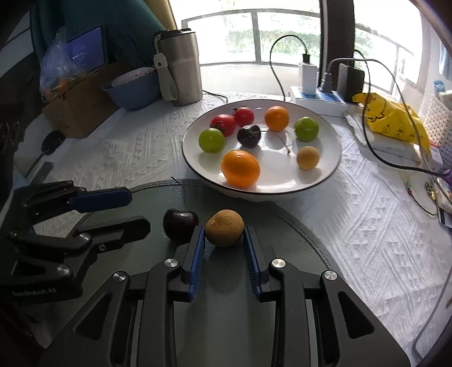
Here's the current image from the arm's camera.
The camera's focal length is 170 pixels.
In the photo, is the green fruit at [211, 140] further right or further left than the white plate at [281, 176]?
Left.
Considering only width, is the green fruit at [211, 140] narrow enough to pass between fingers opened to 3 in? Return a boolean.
True
